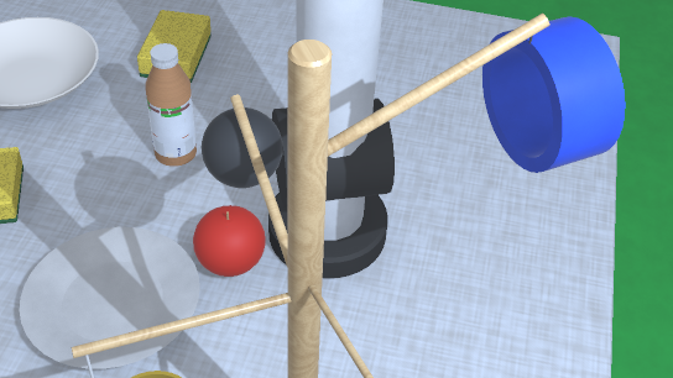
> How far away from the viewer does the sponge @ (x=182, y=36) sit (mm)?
1243
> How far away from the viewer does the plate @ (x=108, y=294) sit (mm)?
983
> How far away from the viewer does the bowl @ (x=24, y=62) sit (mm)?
1241
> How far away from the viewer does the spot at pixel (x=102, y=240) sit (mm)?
1022
